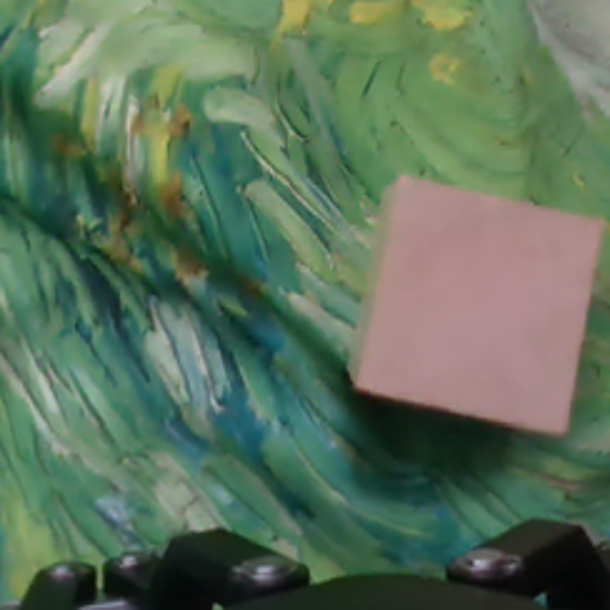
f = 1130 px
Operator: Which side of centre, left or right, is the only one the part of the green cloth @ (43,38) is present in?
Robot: left
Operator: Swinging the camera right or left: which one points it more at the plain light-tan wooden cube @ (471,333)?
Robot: right
